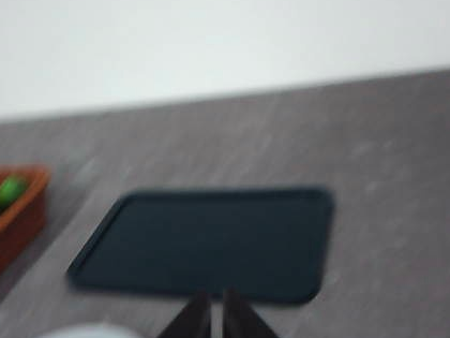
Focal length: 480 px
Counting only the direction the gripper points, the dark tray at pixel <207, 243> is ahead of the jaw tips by 13.4 in.
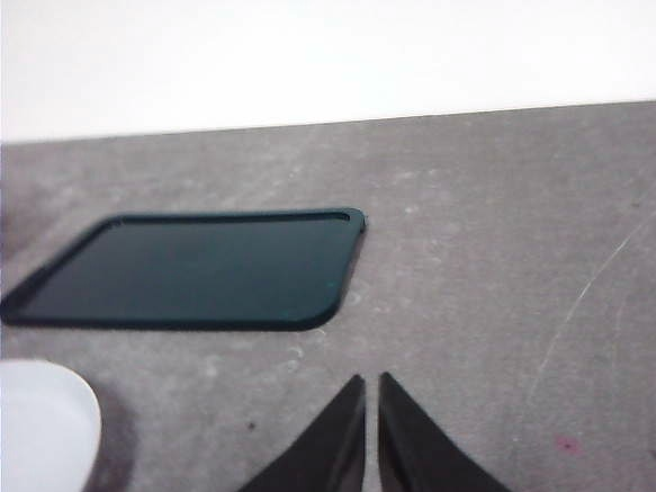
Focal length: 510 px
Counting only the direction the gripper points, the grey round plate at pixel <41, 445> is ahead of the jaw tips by 4.5 in.
